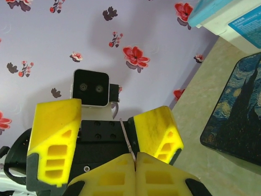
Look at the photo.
> the depth at the key at 128,142? Give it in centimeters.
17.0
> Find the depth of point 72,100. Give it in centimeters.
9.3
> Any idea how far the key at 128,142 is from point 98,76? Give it in centimeters.
8.4
> How far back from the lens is point 219,103? Give it in centimeters.
28.2
> At what distance from the camera does point 30,67 appear? Give it in centimeters.
61.6
> How much farther from the viewer is point 98,76 than point 112,177? Give it in centimeters.
12.3
> Which is further off, point 136,114 or point 251,104?
point 136,114
